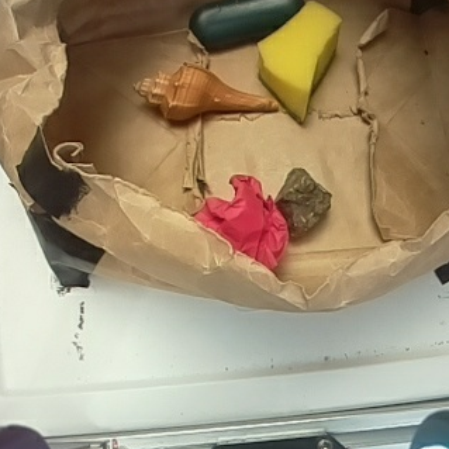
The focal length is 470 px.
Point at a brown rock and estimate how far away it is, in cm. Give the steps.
Location: (306, 200)
Edges: (282, 187), (319, 224)
Apparent size = √((319 - 282)² + (224 - 187)²) = 52 px
True size ≈ 3.0 cm
Depth = focal length × true size / apparent size = 470 × 3.0 / 52 = 27.1 cm
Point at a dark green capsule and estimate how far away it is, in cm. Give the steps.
Location: (248, 17)
Edges: (191, 32), (303, 4)
Apparent size = √((303 - 191)² + (32 - 4)²) = 115 px
True size ≈ 7.2 cm
Depth = focal length × true size / apparent size = 470 × 7.2 / 115 = 29.4 cm
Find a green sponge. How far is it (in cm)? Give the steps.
Location: (300, 58)
Edges: (274, 96), (318, 1)
Apparent size = √((318 - 274)² + (96 - 1)²) = 105 px
True size ≈ 6.2 cm
Depth = focal length × true size / apparent size = 470 × 6.2 / 105 = 27.8 cm
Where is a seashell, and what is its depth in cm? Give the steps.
Location: (201, 93)
Edges: (203, 67), (207, 111)
Apparent size = √((207 - 203)² + (111 - 67)²) = 44 px
True size ≈ 2.5 cm
Depth = focal length × true size / apparent size = 470 × 2.5 / 44 = 26.7 cm
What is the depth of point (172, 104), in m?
0.27
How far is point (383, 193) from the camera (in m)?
0.28
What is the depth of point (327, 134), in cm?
29.0
